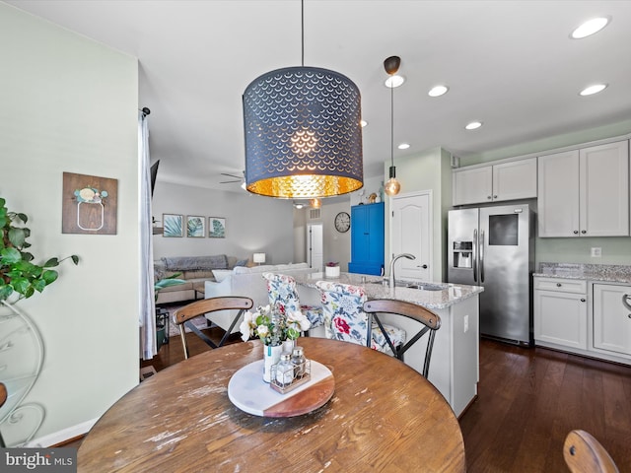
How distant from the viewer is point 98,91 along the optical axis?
1895 millimetres

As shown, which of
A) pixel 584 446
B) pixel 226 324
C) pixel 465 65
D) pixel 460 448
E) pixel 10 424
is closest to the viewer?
pixel 584 446

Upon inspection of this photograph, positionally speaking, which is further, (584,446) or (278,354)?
(278,354)

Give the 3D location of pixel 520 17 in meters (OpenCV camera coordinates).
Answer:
(1.25, -1.34, 1.66)

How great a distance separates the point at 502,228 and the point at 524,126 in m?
1.22

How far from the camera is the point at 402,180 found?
433 cm

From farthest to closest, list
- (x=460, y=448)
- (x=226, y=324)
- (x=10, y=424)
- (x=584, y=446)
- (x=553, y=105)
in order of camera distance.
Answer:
(x=226, y=324)
(x=553, y=105)
(x=10, y=424)
(x=460, y=448)
(x=584, y=446)

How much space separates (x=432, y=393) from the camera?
40.0 inches

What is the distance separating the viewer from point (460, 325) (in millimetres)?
2039

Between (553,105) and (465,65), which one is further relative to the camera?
(553,105)

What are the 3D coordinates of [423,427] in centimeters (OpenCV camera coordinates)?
(33, 59, 84)

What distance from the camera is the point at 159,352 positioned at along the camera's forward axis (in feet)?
10.7

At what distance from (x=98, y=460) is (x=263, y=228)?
7.57 meters

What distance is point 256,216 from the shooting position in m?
8.01

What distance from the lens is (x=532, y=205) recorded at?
12.2ft

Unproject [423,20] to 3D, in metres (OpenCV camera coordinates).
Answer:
(0.67, -1.34, 1.69)

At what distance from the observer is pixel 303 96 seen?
0.94 metres

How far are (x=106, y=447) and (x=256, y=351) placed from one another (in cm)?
74

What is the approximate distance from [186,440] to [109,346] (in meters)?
1.57

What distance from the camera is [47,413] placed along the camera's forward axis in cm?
168

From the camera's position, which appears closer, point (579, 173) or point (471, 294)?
point (471, 294)

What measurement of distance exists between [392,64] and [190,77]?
1654 mm

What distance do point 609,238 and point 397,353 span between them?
11.3 ft
